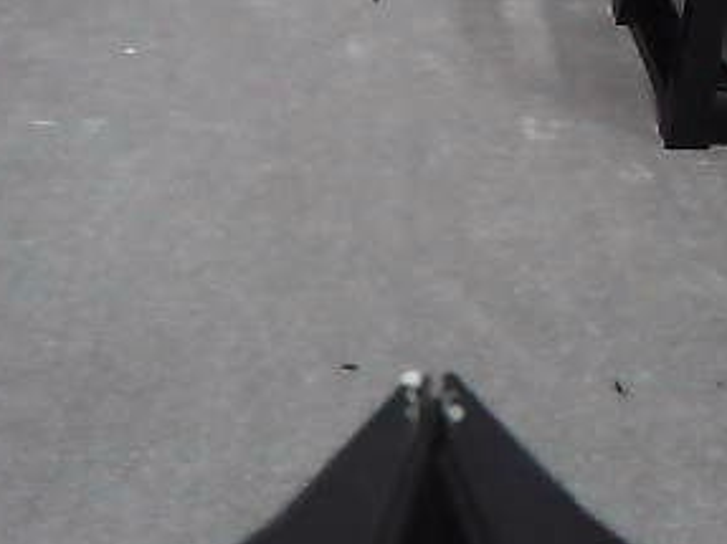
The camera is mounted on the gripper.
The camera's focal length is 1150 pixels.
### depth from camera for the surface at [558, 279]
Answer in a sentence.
It's roughly 34.3 cm from the lens.

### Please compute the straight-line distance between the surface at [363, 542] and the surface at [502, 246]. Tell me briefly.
About 26.7 cm.

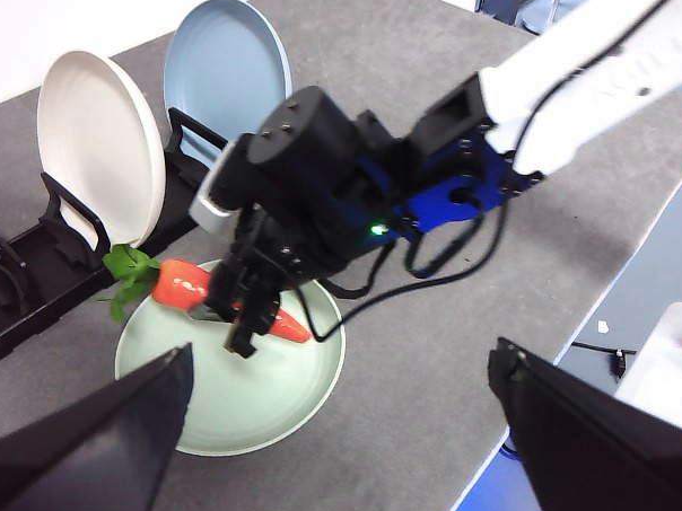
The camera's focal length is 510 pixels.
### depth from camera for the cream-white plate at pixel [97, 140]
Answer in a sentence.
It's roughly 52.7 cm from the lens.

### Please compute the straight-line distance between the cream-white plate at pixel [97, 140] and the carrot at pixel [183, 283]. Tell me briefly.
About 18.7 cm.

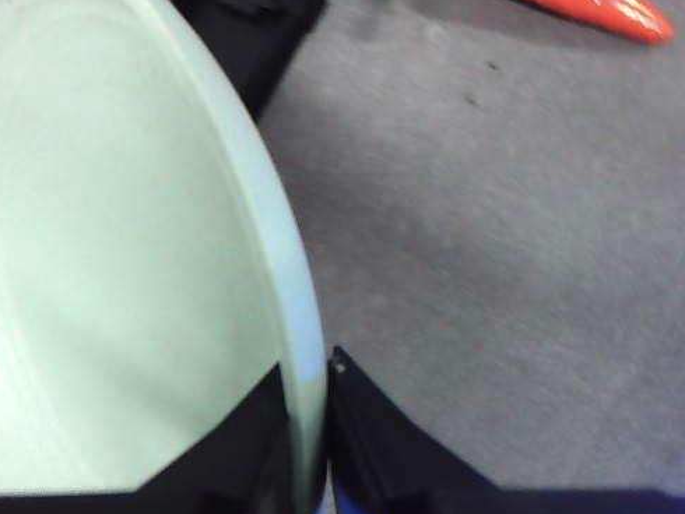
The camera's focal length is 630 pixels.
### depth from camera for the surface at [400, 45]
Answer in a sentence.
It's roughly 40.9 cm from the lens.

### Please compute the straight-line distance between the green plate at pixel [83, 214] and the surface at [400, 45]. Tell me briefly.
About 28.8 cm.

